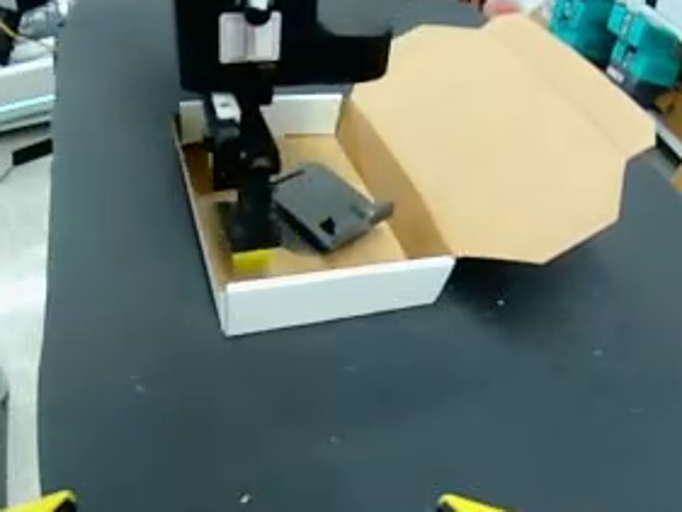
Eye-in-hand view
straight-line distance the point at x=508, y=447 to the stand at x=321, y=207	20.0 cm
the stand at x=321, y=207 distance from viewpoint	35.3 cm
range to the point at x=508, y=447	27.5 cm
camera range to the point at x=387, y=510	23.7 cm
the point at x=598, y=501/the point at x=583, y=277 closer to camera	the point at x=598, y=501
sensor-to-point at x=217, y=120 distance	22.5 cm
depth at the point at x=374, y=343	30.9 cm
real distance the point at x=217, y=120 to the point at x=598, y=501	30.4 cm
